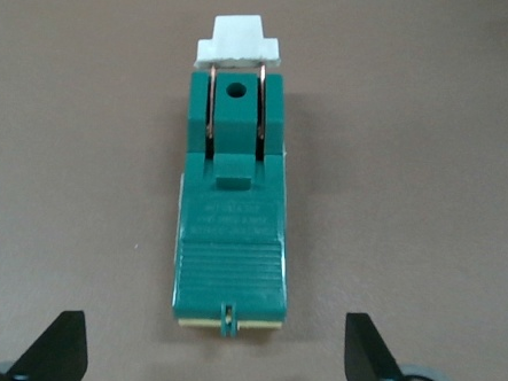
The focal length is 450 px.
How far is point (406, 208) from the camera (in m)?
0.219
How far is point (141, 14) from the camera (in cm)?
28.4
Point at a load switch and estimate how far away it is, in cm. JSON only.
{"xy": [231, 223], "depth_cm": 18.0}
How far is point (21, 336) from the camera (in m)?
0.184
